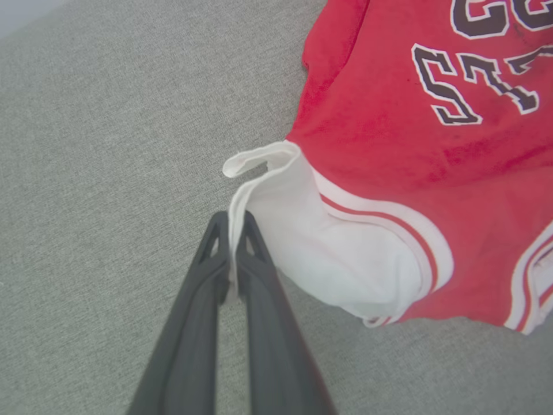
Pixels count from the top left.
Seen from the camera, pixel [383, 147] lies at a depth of 183 millimeters.
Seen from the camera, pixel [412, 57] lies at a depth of 200 millimeters.
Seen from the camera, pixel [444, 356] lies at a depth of 171 millimeters.
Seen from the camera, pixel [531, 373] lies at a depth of 173 millimeters.
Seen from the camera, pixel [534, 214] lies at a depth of 168 millimeters.
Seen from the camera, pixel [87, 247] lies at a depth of 175 millimeters.
